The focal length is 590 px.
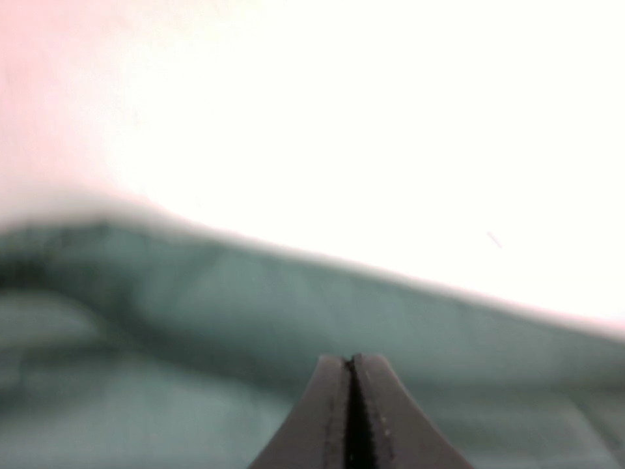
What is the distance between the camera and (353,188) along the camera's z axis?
0.826 ft

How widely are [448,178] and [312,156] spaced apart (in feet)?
0.194

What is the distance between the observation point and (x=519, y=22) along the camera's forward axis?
268 mm

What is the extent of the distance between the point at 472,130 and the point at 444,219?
1.64 inches

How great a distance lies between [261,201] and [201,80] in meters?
0.061

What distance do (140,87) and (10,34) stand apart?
0.212 ft

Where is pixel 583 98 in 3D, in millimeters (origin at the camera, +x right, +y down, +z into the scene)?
(119, -60, 257)

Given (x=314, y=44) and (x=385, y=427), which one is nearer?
(x=385, y=427)

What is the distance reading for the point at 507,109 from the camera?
256mm

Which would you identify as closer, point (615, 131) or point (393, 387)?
point (393, 387)

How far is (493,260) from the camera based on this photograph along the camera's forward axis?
242 millimetres

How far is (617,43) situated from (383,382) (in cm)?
23.4

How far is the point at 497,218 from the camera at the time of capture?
0.806ft

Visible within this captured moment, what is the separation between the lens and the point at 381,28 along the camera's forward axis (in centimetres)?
26.8

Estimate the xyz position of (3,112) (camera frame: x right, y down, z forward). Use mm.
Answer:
(-133, -53, 262)

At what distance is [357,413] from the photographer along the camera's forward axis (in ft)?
0.305

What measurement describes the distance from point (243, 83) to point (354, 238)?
0.085m

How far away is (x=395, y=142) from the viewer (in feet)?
0.838

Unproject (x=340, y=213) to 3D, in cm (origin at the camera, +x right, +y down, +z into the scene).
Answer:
(1.2, -0.9, 25.0)

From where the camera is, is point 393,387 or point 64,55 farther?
point 64,55

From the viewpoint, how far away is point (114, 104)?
26.3 centimetres
